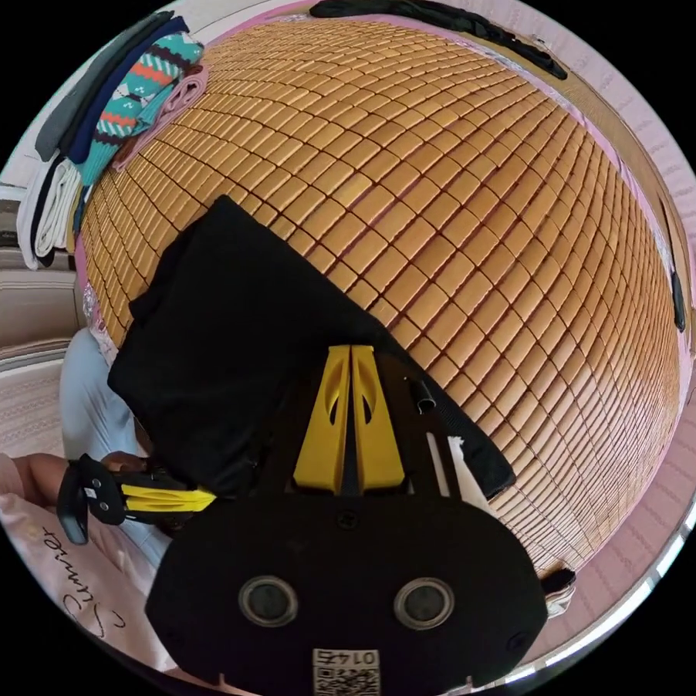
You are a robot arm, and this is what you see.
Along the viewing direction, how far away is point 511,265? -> 0.135 metres
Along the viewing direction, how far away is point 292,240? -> 0.149 metres
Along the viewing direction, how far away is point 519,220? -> 0.128 metres
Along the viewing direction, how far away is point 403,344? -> 0.151 metres
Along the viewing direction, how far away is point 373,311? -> 0.151 metres
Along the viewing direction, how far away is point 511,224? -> 0.131 metres
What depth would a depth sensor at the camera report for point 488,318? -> 0.145 metres
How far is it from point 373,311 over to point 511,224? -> 0.143 metres
